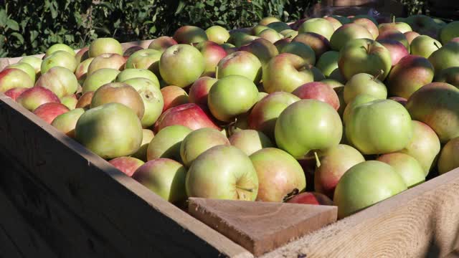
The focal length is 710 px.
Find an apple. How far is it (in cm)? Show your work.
Position in the image: (222, 175)
Endpoints: (186, 173), (257, 176)
Size in the image = √((257 - 186)² + (176 - 173)²) = 71 px
Real size ≈ 7.4 cm
Distance from the camera = focal length · real size / size in the image = 710 · 7.4 / 71 = 74.0 cm
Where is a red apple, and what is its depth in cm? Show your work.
Position in the image: (185, 117)
Endpoints: (158, 119), (211, 118)
Size in the image = √((211 - 158)² + (119 - 118)²) = 53 px
Real size ≈ 7.1 cm
Distance from the camera = focal length · real size / size in the image = 710 · 7.1 / 53 = 95.1 cm
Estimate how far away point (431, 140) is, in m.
0.88
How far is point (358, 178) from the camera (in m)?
0.74
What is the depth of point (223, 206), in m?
0.63
